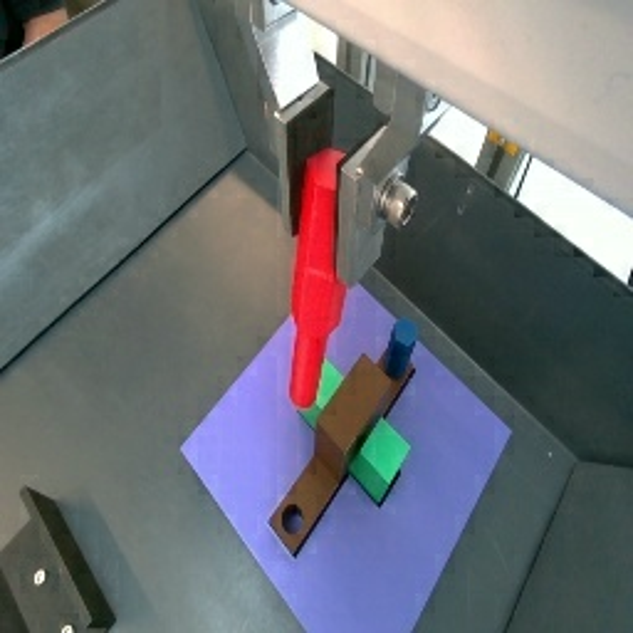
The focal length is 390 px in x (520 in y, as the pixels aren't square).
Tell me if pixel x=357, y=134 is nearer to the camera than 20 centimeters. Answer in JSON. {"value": false}
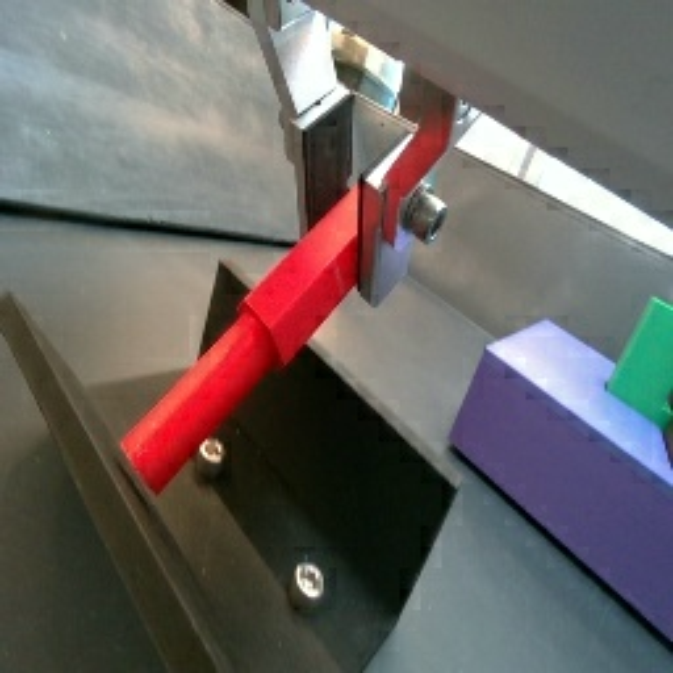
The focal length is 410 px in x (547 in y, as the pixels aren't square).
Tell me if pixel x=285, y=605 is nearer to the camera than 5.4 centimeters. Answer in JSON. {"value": false}
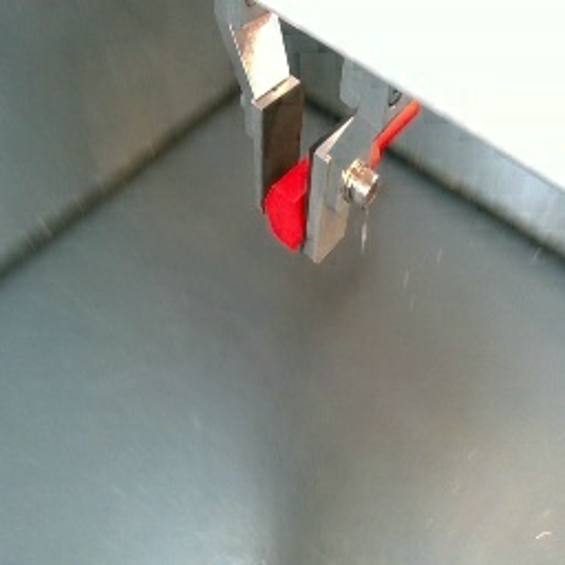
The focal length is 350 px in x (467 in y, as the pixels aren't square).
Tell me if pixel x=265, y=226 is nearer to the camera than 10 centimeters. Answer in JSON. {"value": false}
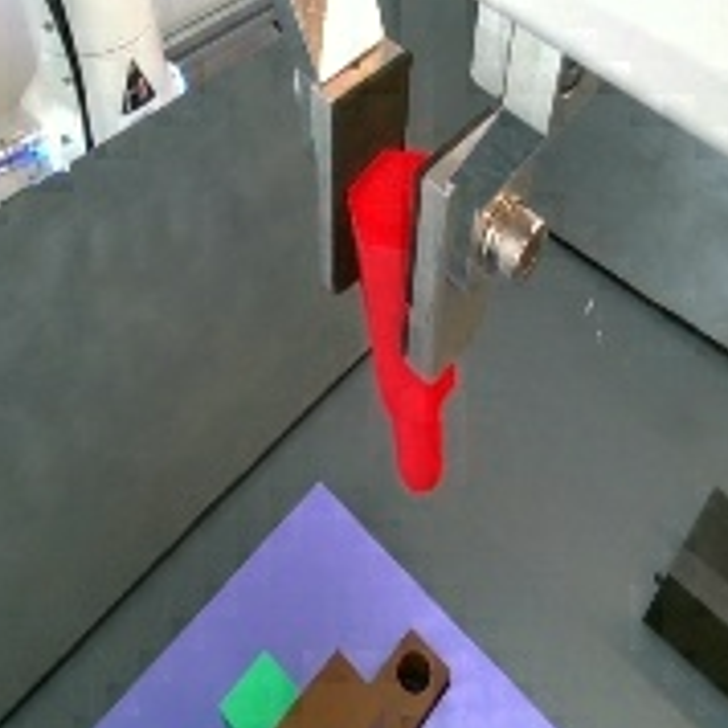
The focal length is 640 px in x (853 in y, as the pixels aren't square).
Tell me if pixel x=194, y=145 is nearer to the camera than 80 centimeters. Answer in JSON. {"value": true}
